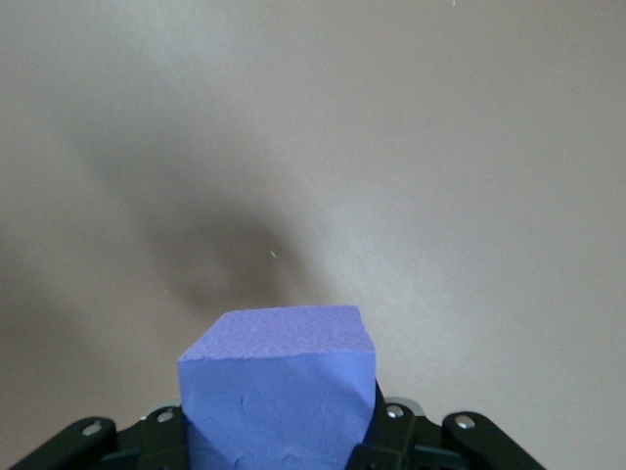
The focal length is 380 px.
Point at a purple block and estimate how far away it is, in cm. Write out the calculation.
Pixel: (277, 381)
Edge pixels: (181, 391), (375, 386)
Size in the image = √((375 - 181)² + (391 - 386)²) = 194 px
Actual size ≈ 5.7 cm
Depth = focal length · actual size / size in the image = 380 · 5.7 / 194 = 11.2 cm
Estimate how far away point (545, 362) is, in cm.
28.5
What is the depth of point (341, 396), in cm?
10.9
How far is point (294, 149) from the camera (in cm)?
28.2
